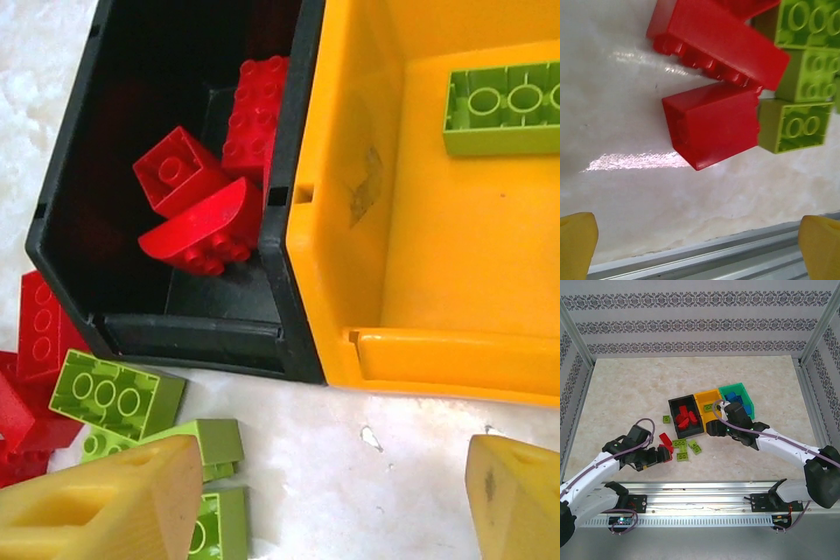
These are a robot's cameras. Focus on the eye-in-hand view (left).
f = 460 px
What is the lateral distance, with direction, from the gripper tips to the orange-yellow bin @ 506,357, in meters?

Right by 0.055 m

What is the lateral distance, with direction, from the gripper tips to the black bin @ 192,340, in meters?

Left by 0.059 m

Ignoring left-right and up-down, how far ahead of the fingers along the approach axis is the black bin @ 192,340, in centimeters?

9.7 cm

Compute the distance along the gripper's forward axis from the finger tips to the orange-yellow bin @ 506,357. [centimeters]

5.2 cm

